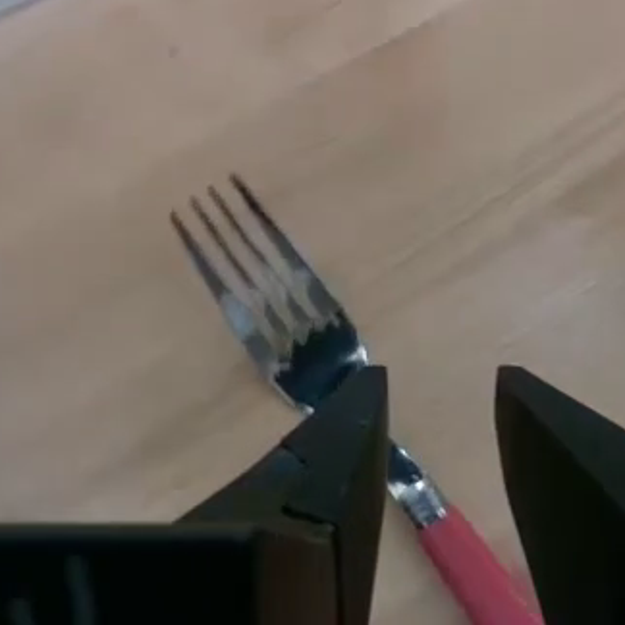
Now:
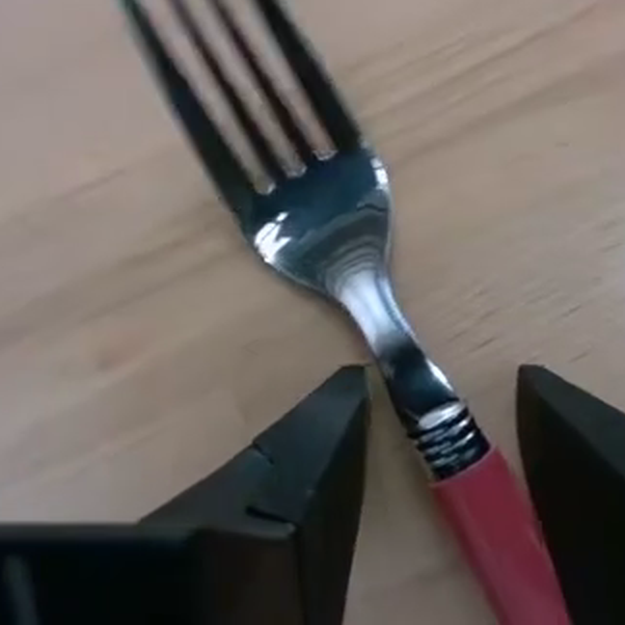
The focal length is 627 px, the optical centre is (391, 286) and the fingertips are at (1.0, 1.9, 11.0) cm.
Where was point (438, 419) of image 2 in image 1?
[414, 487]
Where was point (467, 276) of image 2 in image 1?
[417, 392]
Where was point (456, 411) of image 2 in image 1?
[425, 483]
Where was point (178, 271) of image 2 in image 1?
[223, 417]
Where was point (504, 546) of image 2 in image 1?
[473, 574]
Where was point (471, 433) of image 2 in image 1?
[438, 497]
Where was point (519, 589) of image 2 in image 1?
[488, 603]
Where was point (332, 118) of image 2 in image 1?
[320, 301]
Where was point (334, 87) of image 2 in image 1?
[318, 281]
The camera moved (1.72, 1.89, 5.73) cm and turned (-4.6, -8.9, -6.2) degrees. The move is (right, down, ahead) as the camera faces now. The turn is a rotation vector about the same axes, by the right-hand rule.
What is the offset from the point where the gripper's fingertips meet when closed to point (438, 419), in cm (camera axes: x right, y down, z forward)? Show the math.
In image 1: (414, 487)
Lens distortion: small
Without the rotation = (414, 487) rotated by (4.6, 8.9, 6.2) degrees = (492, 442)
Parallax in x = 492 − 438 = 54 px
Pixels from centre = 492 − 391 = 101 px
Depth = (focal length × move right − pixels from centre × move ahead) / parallax = (627 × 1.72 − 101 × 5.73) / 54 = (1078.44 − 578.73) / 54 = 499.71 / 54 = 9.3 cm
Right of the camera = (x − centre x) × depth / focal length = (438 − 391) × 9.3 / 627 = 0.7 cm
Down from the camera = (y − centre y) × depth / focal length = (419 − 286) × 9.3 / 627 = 2.0 cm
From the fingertips = (right, down, depth) − fingertips = (0.7, 2.0, 9.3) − (1.0, 1.9, 11.0) = (-0.3, 0.1, -1.7) cm
Between the fingers? yes
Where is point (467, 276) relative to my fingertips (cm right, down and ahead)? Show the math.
In image 1: (417, 392)
Lens distortion: small
Without the rotation = (417, 392) rotated by (4.6, 8.9, 6.2) degrees = (506, 350)
Parallax in y = 350 − 276 = 74 px
Pixels from centre = 350 − 286 = 64 px
Depth = (focal length × move down − pixels from centre × move ahead) / parallax = (627 × 1.89 − 64 × 5.73) / 74 = (1185.03 − 366.72) / 74 = 818.31 / 74 = 11.1 cm
Right of the camera = (x − centre x) × depth / focal length = (467 − 391) × 11.1 / 627 = 1.3 cm
Down from the camera = (y − centre y) × depth / focal length = (276 − 286) × 11.1 / 627 = -0.2 cm
From the fingertips = (right, down, depth) − fingertips = (1.3, -0.2, 11.1) − (1.0, 1.9, 11.0) = (0.3, -2.1, 0.1) cm
Between the fingers? no
